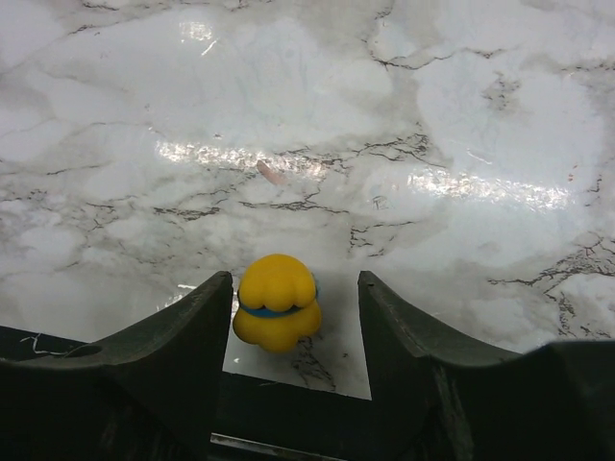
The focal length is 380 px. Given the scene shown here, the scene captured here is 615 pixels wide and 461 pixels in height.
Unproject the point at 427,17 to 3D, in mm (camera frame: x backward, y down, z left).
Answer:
(-164, -94, -51)

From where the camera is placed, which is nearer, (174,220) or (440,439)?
(440,439)

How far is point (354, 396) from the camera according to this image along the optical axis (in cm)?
16.6

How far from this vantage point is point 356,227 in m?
0.165

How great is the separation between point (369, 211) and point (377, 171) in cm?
1.8

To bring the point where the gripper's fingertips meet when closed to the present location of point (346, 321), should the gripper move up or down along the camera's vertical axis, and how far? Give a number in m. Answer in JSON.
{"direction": "down", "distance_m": 0.019}

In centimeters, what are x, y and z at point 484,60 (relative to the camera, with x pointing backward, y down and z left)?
(-16.2, -7.5, -7.6)

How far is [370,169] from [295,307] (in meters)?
0.075

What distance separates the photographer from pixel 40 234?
0.579 ft

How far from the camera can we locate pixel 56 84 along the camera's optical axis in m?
0.176

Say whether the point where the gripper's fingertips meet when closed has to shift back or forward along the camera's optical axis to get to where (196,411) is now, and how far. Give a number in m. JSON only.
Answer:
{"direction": "back", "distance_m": 0.047}

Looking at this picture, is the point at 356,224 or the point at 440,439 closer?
the point at 440,439

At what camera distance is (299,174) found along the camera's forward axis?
0.167m

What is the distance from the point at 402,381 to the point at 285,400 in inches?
4.04

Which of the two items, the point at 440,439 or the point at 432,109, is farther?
the point at 432,109

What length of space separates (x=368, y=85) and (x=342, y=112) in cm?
1.6

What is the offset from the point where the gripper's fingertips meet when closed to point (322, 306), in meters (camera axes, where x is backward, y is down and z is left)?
(-0.017, 0.013, -0.011)

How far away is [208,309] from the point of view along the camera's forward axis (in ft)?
0.375

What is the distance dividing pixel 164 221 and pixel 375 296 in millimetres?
106

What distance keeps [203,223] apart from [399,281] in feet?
0.298

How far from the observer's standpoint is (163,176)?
0.172 meters

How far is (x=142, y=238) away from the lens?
0.566 feet

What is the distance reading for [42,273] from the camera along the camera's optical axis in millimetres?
176

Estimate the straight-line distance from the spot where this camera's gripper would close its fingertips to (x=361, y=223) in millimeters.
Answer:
41

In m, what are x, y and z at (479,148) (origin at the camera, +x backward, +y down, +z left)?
(-0.162, -0.036, -0.073)
